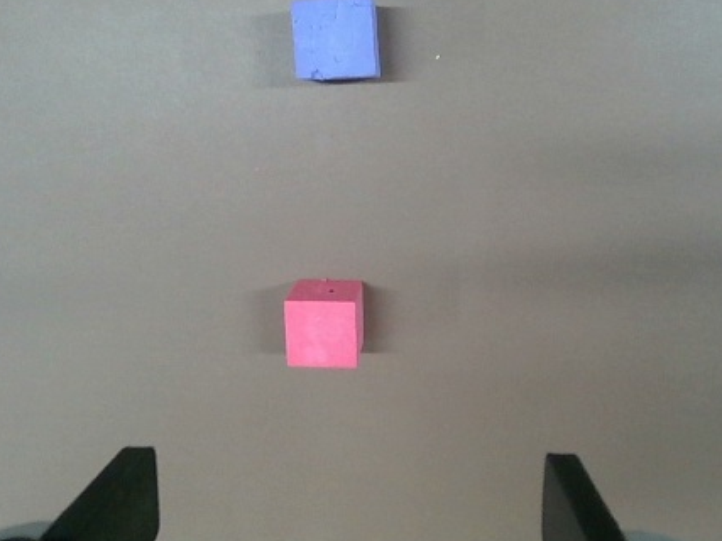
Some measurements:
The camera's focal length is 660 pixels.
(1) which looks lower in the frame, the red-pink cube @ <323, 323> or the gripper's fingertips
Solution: the gripper's fingertips
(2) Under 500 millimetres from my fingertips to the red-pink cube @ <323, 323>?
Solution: yes
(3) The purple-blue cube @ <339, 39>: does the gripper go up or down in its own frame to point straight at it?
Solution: up
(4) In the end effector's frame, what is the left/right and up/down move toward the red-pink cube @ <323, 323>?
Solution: left 47 millimetres / down 39 millimetres
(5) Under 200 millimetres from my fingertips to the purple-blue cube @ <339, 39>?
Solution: no
